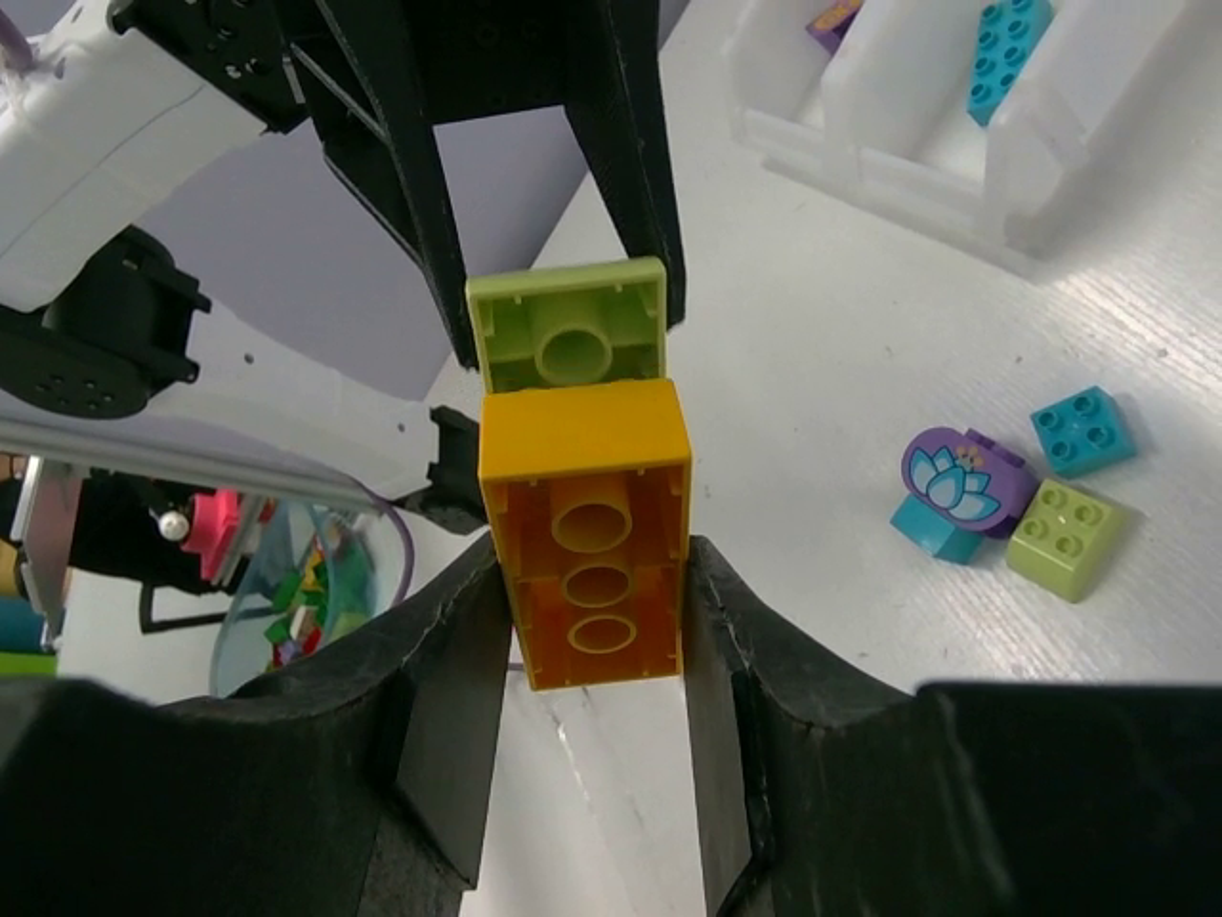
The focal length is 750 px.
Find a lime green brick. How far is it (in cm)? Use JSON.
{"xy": [554, 325], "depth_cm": 12.2}
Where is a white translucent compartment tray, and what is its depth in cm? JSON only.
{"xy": [867, 123], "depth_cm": 43.4}
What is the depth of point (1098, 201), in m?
0.37
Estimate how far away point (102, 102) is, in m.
0.26
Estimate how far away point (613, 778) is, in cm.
54.9
